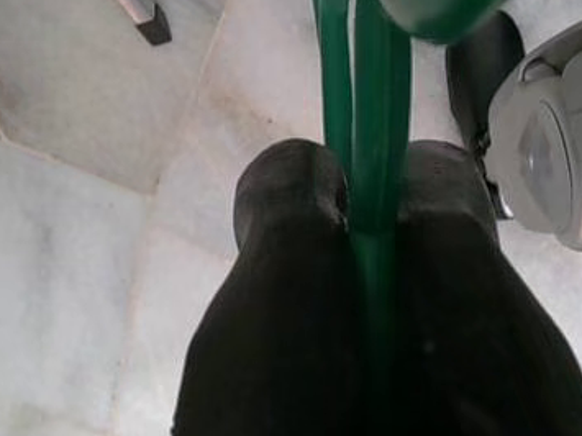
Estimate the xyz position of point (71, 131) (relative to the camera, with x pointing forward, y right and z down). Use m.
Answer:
(0.660, -0.219, -0.087)

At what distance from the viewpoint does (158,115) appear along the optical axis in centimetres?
64.0

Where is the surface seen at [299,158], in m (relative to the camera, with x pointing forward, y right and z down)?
(0.089, 0.001, -0.008)

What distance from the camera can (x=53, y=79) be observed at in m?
0.65

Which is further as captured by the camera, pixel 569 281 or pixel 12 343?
pixel 12 343

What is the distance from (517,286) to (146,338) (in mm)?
686

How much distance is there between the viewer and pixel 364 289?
0.230ft

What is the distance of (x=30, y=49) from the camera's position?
63.8cm

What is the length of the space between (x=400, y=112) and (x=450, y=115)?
0.55 meters

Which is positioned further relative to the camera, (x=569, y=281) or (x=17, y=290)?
(x=17, y=290)

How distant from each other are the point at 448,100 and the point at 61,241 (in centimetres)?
42.2

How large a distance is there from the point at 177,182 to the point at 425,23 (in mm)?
597

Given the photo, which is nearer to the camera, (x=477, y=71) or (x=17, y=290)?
(x=477, y=71)

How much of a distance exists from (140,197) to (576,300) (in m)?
0.44

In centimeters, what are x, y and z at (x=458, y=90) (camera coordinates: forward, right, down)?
(57.3, 15.0, -11.3)

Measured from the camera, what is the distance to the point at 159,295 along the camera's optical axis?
70.2cm

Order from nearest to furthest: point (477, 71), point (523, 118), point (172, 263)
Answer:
1. point (523, 118)
2. point (477, 71)
3. point (172, 263)

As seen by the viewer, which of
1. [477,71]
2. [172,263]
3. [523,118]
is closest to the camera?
[523,118]

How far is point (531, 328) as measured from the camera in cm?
6.7

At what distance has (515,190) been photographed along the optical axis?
1.209 ft

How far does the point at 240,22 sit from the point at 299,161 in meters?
0.54

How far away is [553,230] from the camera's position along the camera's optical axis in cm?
31.1

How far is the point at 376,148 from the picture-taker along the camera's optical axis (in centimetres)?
7.8
